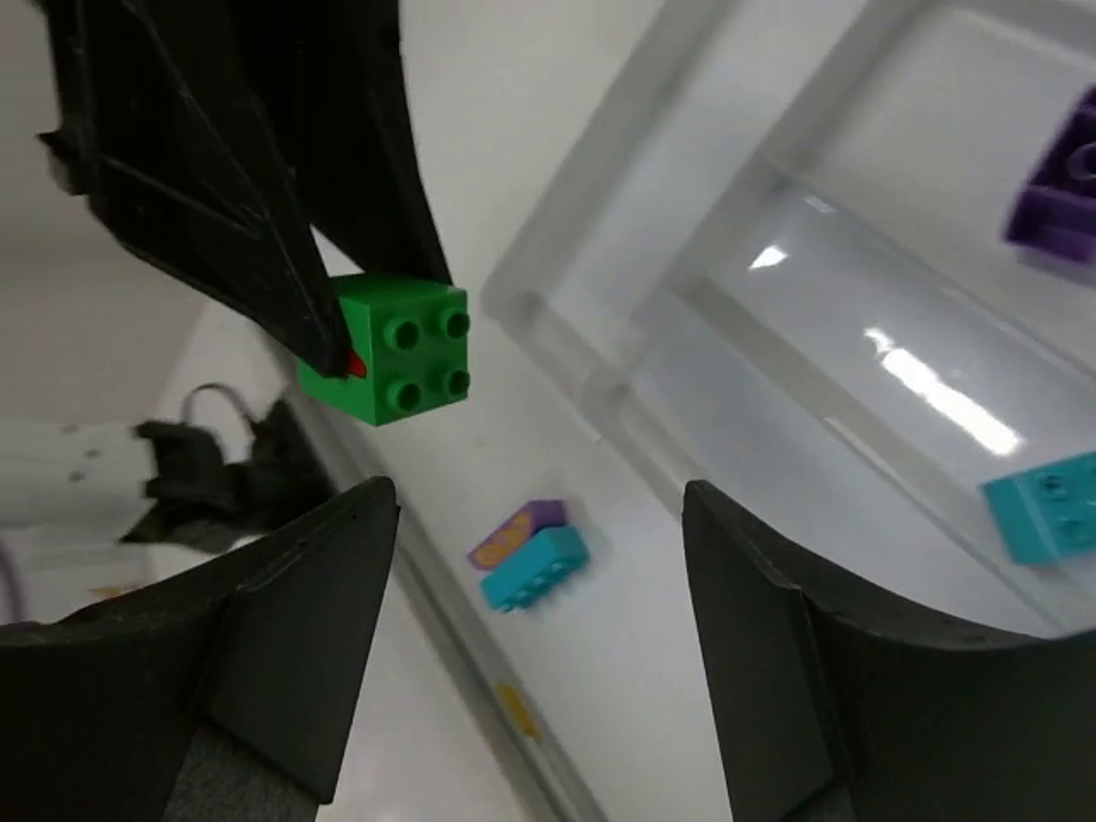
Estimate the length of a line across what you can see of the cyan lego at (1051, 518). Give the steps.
True size ≈ 3.2 cm
Edge pixels: (1037, 468), (1064, 559)
Apparent size = √((1064 - 1037)² + (559 - 468)²) = 95 px
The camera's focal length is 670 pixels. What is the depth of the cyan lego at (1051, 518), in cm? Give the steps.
Depth = focal length × true size / apparent size = 670 × 3.2 / 95 = 22.6 cm
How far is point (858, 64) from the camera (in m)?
0.331
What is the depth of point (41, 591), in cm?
67.1
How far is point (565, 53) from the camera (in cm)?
45.7
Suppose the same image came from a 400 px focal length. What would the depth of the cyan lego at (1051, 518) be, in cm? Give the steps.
Depth = focal length × true size / apparent size = 400 × 3.2 / 95 = 13.5 cm
